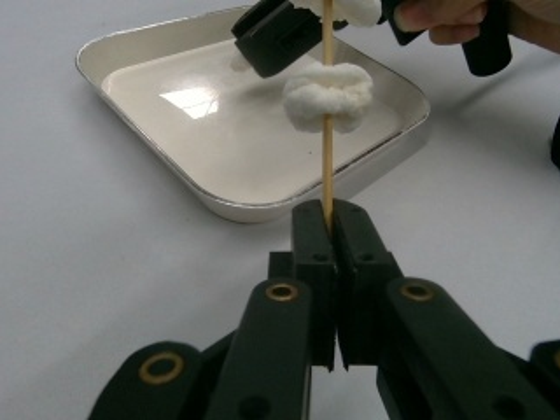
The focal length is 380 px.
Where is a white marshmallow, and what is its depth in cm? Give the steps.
Location: (329, 90)
Endpoints: (286, 98), (371, 98)
Size in the image = 371 - 286 = 85 px
Real size ≈ 2.0 cm
Distance = focal length * real size / size in the image = 380 * 2.0 / 85 = 8.9 cm
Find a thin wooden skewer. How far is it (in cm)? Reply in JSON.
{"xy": [328, 121], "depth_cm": 8.8}
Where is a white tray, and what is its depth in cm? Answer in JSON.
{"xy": [202, 109], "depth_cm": 20.5}
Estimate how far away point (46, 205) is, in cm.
15.2
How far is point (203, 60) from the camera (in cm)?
23.8
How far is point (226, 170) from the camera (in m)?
0.178
